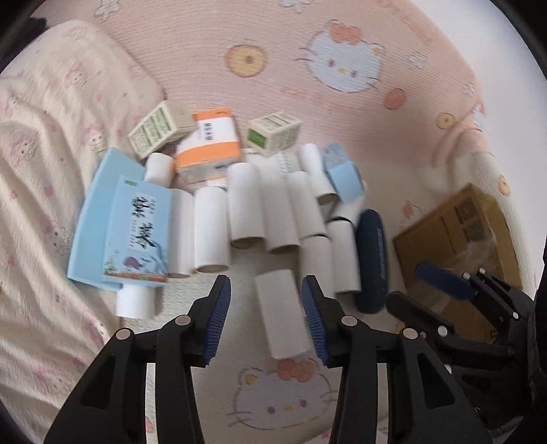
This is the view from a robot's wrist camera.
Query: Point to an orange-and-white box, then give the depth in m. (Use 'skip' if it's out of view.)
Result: 208,143, 0.25 metres
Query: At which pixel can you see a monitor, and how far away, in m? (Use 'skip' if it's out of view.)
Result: skip
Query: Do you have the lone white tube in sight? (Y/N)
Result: Y
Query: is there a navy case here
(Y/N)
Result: Y
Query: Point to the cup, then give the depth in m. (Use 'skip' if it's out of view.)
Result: skip
